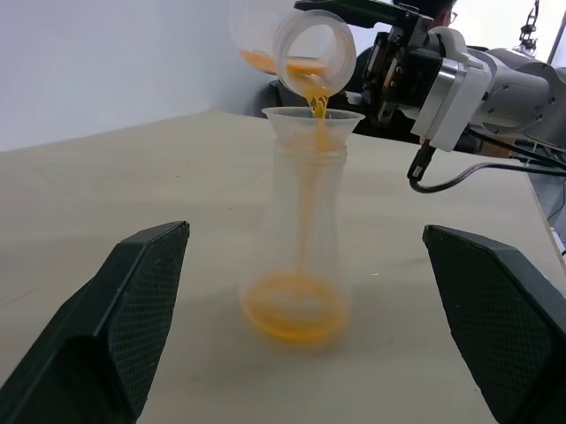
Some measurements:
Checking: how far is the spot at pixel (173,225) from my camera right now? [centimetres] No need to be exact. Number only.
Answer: 9
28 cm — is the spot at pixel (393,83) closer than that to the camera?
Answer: yep
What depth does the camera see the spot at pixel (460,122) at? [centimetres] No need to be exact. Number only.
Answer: 23
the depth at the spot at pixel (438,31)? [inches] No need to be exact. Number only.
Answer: 9
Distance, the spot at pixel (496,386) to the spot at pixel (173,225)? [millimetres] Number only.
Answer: 83
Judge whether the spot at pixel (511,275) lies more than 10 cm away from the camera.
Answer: nope
